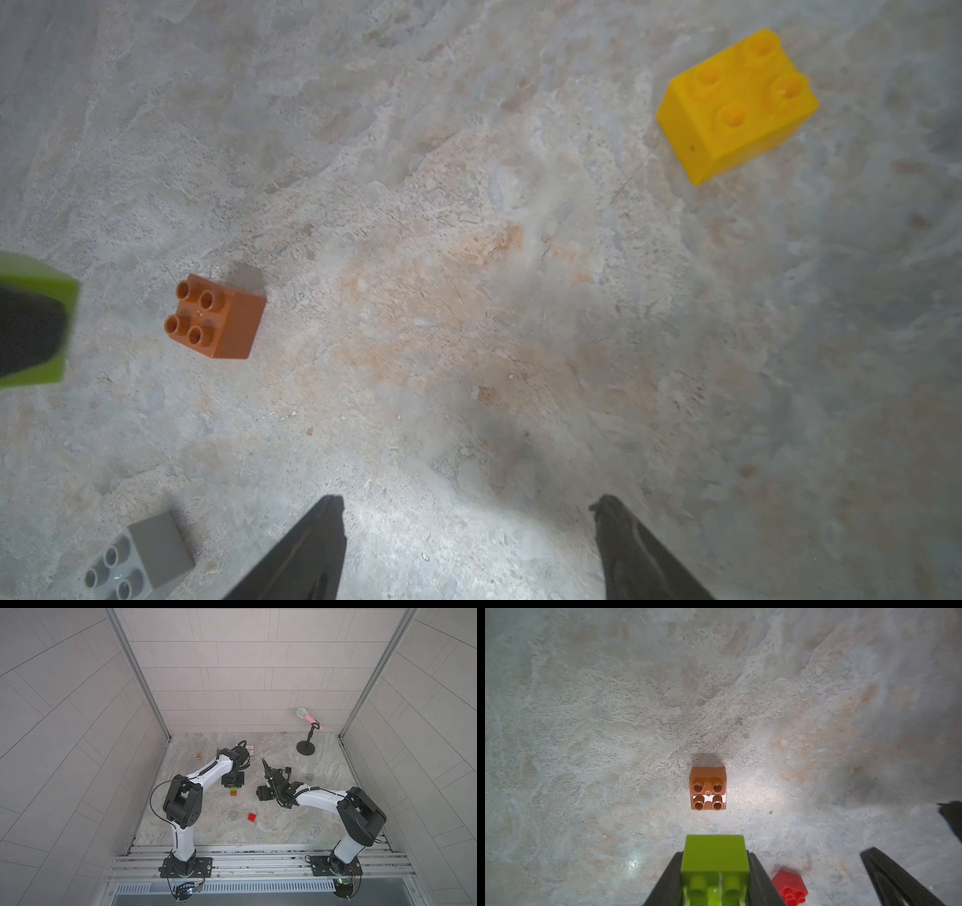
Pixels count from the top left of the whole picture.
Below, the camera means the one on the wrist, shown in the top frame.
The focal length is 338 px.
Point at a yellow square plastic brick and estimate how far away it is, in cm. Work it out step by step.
Pixel: (734, 105)
Opposite edges: (708, 59), (760, 153)
Apparent span = sqrt((760 - 708)**2 + (153 - 59)**2) = 107 px
Physical span ~ 3.5 cm
Distance = focal length * physical span / apparent span = 338 * 3.5 / 107 = 11.1 cm
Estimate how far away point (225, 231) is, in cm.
19.4
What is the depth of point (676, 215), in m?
0.131
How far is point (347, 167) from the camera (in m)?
0.176
